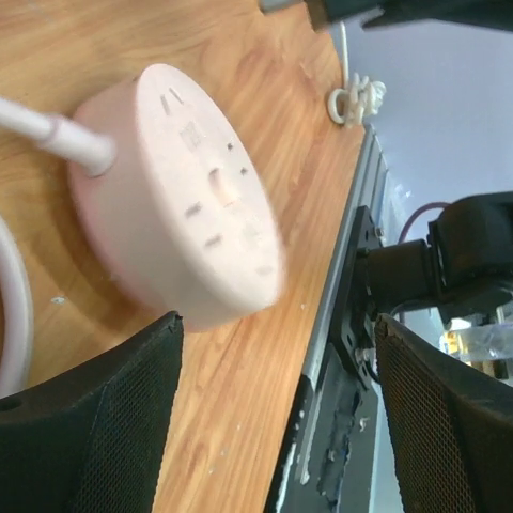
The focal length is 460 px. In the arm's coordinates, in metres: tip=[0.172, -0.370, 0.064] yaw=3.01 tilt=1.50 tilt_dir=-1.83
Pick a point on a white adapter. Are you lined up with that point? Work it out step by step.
White adapter: at (174, 208)
Spot straight below the gripper: (143, 347)
Offset right in the image ≈ -0.038 m (as if seen from straight overhead; perspective puts the point's pixel right of the landing spot)
Offset up in the image ≈ 0.024 m
Image right, in the arm's axes = (cos(yaw), sin(yaw)) = (cos(3.01), sin(3.01)) = (-0.991, 0.131)
Image up, in the arm's axes = (-sin(yaw), cos(yaw)) = (-0.131, -0.991)
Move = offset right × image right + offset up × image up = -0.038 × (-0.991, 0.131) + 0.024 × (-0.131, -0.991) = (0.035, -0.029) m
New position = tip + move = (0.172, -0.370) + (0.035, -0.029) = (0.207, -0.399) m
Distance to move = √(0.035² + (-0.029)²) = 0.045 m
Lined up (within 0.02 m)? 0.045 ≥ 0.02, so no
